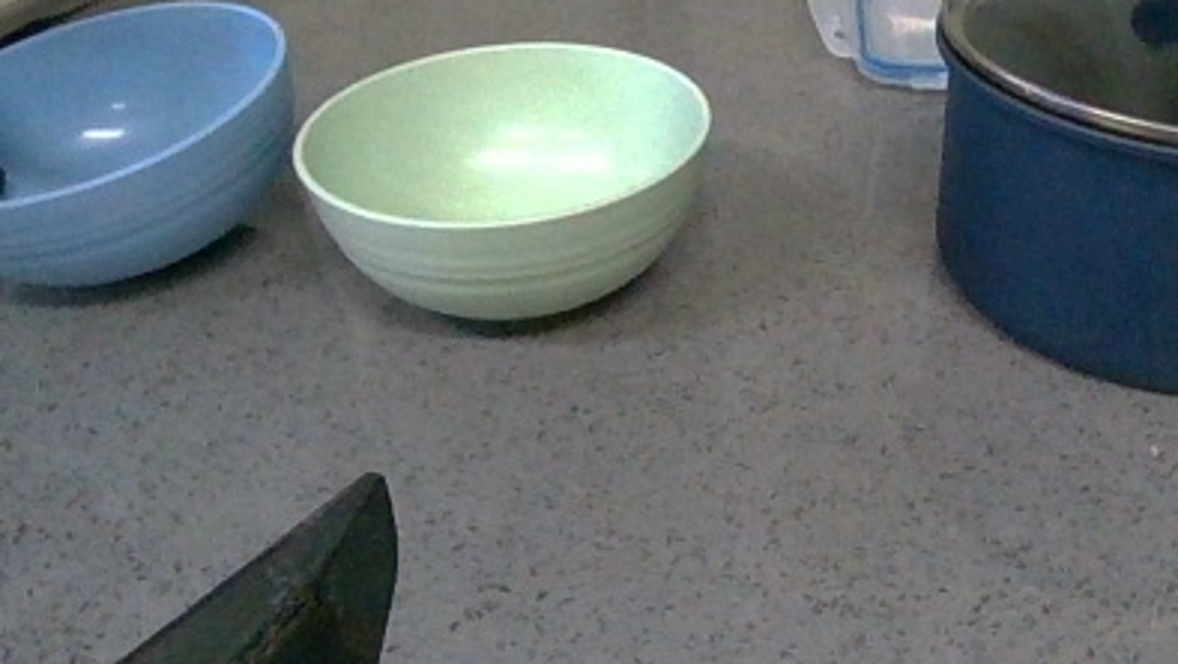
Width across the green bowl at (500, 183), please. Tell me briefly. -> Just about 0.121 m.
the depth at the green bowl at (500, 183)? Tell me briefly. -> Maybe 0.437 m.
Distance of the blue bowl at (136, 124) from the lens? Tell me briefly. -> Approximately 0.460 m.
